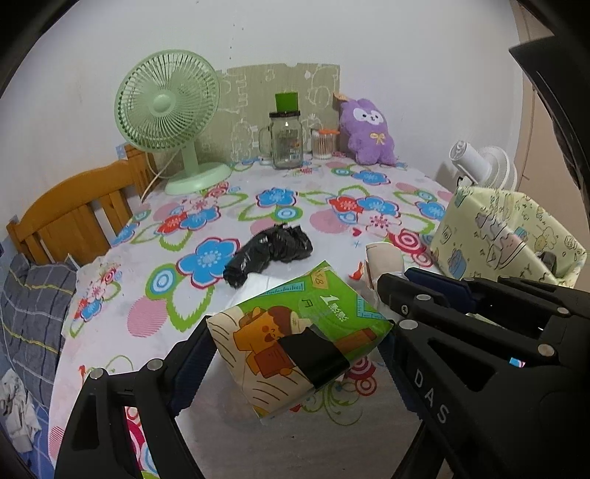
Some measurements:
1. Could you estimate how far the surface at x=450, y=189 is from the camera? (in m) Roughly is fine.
Looks like 0.81 m.
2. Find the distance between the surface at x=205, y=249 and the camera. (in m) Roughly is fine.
It's 0.29 m away.
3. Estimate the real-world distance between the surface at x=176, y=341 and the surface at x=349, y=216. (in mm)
Close to 281 mm.
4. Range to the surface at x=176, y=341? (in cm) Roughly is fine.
Its depth is about 18 cm.
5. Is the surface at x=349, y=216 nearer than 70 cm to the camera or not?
yes
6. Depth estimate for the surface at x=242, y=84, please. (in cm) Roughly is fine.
46 cm or so.
